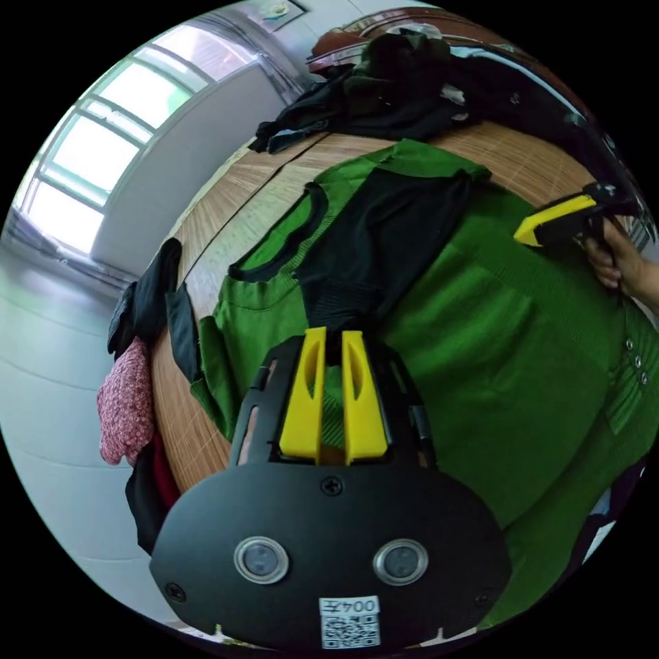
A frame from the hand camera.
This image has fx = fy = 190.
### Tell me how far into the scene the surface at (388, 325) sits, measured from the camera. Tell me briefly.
Depth: 8 inches.

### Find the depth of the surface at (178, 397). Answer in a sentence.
It's roughly 16 inches from the lens.

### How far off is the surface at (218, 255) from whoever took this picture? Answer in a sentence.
I'd estimate 18 inches.

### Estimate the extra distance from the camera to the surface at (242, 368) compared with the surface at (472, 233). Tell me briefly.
4 inches more distance.

